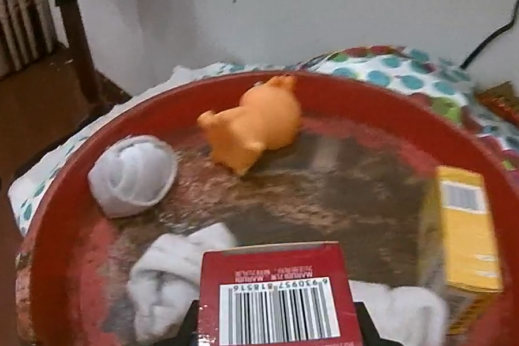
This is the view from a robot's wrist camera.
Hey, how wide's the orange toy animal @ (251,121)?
Around 0.05 metres, I'd say.
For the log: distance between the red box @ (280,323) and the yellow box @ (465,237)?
Somewhere around 0.13 metres.
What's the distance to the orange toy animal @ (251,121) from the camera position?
Estimated at 0.27 metres.
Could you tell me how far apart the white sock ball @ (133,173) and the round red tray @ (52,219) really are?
Around 0.07 metres, point to point.
